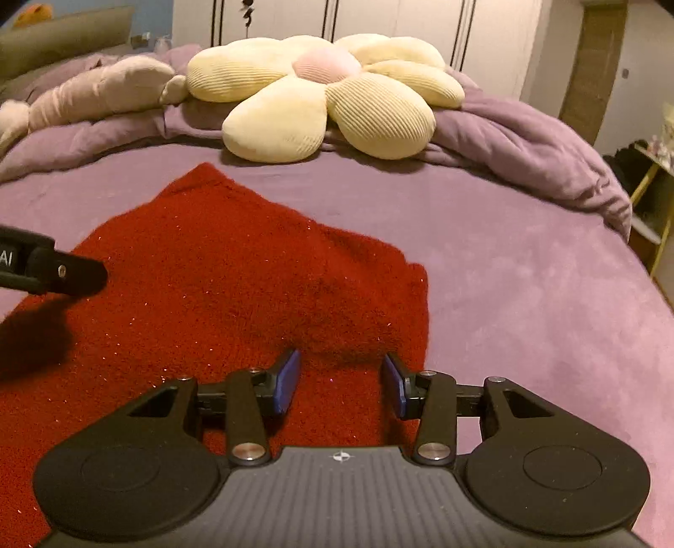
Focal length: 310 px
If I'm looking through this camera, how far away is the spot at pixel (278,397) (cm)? 9.2 centimetres
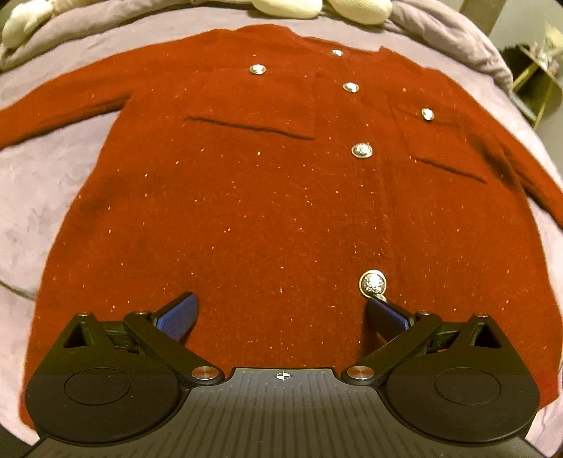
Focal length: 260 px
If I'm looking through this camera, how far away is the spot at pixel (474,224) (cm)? 19.3 centimetres
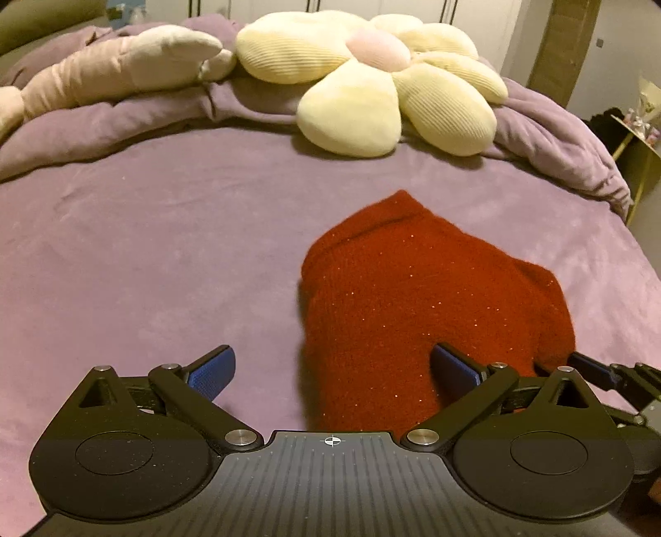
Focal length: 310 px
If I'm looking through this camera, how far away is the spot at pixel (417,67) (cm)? 45.2 centimetres
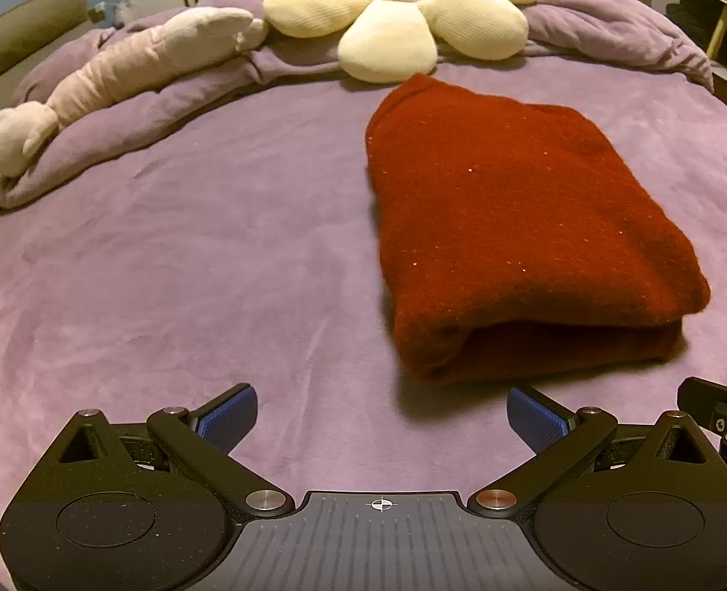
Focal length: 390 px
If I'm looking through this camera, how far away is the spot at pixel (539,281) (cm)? 18.7 centimetres
